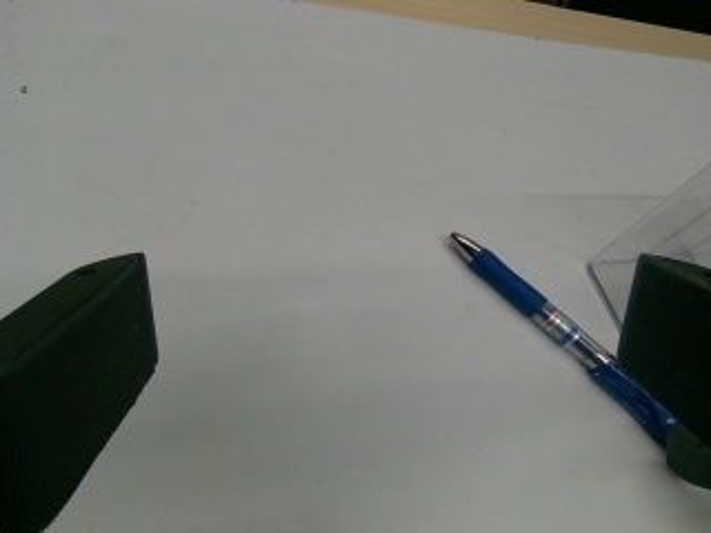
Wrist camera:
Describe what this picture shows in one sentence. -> Two dark gripper fingers are spread open above a white surface with a blue pen and part of a clear plastic object on the right, and a light wooden strip along the top edge.
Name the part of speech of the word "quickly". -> Adverb
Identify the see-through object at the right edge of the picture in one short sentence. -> It is a clear plastic item with straight edges, only partly in view.
ok so the spot at (x=221, y=54) and the spot at (x=207, y=387), which one is further away from the camera in this shot -> The spot at (x=221, y=54)
Which is further off, the spot at (x=25, y=325) or the pen seen at (x=523, y=294)? -> The pen seen at (x=523, y=294)
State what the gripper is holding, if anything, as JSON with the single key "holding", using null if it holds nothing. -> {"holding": null}
